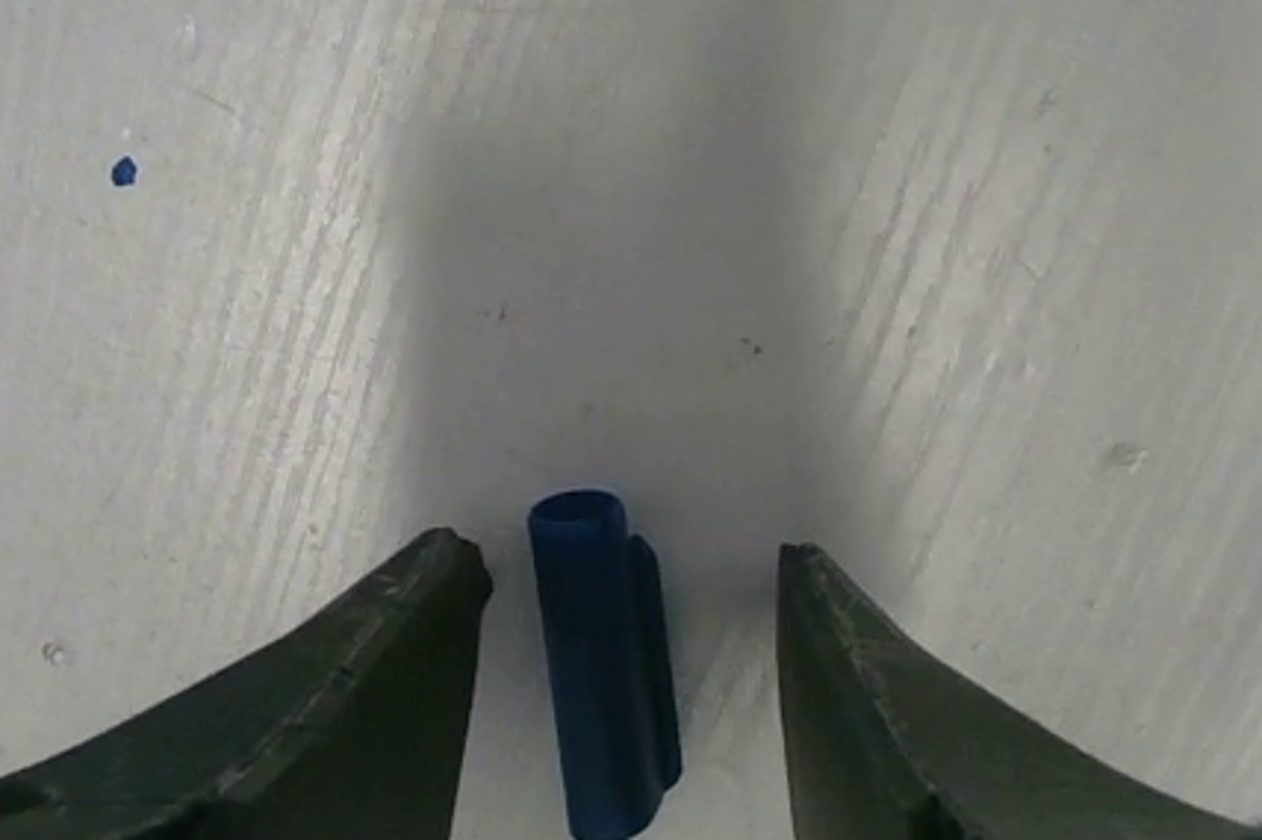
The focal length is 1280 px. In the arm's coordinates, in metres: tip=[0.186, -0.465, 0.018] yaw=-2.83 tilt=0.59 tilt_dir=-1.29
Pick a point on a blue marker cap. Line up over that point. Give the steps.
Blue marker cap: pixel (602, 623)
Spot straight below the gripper: (618, 564)
Offset right in the image ~ -0.002 m
Offset up in the image ~ -0.005 m
Image right, in the arm's axes = (cos(yaw), sin(yaw)) = (cos(-2.83), sin(-2.83)) = (-0.952, -0.307)
Image up, in the arm's axes = (-sin(yaw), cos(yaw)) = (0.307, -0.952)
Move = offset right * image right + offset up * image up = -0.002 * (-0.952, -0.307) + (-0.005) * (0.307, -0.952) = (0.000, 0.005) m
New position = tip + move = (0.186, -0.465) + (0.000, 0.005) = (0.186, -0.460) m
Length of the move = sqrt(0.000**2 + 0.005**2) = 0.005 m
Lined up before moving (within 0.02 m)? 0.005 < 0.02, so yes
